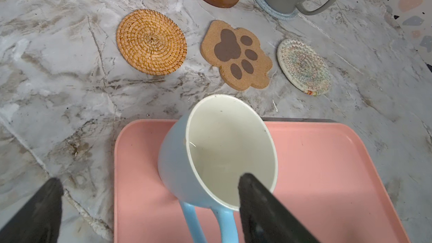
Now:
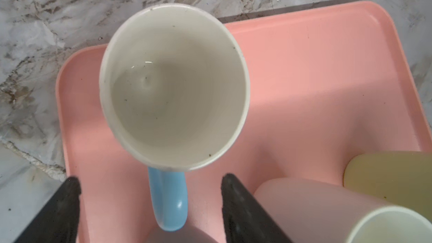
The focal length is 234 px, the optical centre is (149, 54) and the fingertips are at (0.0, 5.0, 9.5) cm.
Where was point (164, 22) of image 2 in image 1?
[217, 107]
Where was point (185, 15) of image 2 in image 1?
[233, 104]
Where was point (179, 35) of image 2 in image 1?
[223, 119]
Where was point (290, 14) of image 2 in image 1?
[288, 123]
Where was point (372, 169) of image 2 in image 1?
out of view
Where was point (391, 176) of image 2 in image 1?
out of view
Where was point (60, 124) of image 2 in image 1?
[113, 180]
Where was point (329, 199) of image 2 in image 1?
out of view
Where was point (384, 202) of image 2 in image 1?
out of view
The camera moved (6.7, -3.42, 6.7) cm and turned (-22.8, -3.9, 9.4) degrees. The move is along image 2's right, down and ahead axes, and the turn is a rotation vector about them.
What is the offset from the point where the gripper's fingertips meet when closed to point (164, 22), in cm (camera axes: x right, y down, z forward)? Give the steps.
Same point in image 1: (217, 107)
Lens distortion: small
Corrected for the turn = (217, 107) rotated by (22.8, 3.9, -9.4) degrees = (235, 0)
Parallax in x = 235 - 164 = 71 px
Pixels from centre = 235 - 149 = 86 px
Depth = (focal length · move right - pixels from centre · move ahead) / parallax = (234 · 6.7 - 86 · 6.7) / 71 = (1567.8 - 576.2) / 71 = 991.6 / 71 = 14.0 cm
Right of the camera = (x - centre x) · depth / focal length = (164 - 149) · 14.0 / 234 = 0.9 cm
Down from the camera = (y - centre y) · depth / focal length = (22 - 54) · 14.0 / 234 = -1.9 cm
From the fingertips = (right, down, depth) - fingertips = (0.9, -1.9, 14.0) - (0.0, 5.0, 9.5) = (0.9, -6.9, 4.5) cm
Between the fingers? no
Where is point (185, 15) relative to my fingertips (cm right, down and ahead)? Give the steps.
Same point in image 1: (233, 104)
Lens distortion: small
Corrected for the turn = (233, 104) rotated by (22.8, 3.9, -9.4) degrees = (252, -6)
Parallax in x = 252 - 185 = 67 px
Pixels from centre = 252 - 149 = 103 px
Depth = (focal length · move right - pixels from centre · move ahead) / parallax = (234 · 6.7 - 103 · 6.7) / 67 = (1567.8 - 690.1) / 67 = 877.7 / 67 = 13.1 cm
Right of the camera = (x - centre x) · depth / focal length = (185 - 149) · 13.1 / 234 = 2.0 cm
Down from the camera = (y - centre y) · depth / focal length = (15 - 54) · 13.1 / 234 = -2.2 cm
From the fingertips = (right, down, depth) - fingertips = (2.0, -2.2, 13.1) - (0.0, 5.0, 9.5) = (2.0, -7.2, 3.6) cm
Between the fingers? no
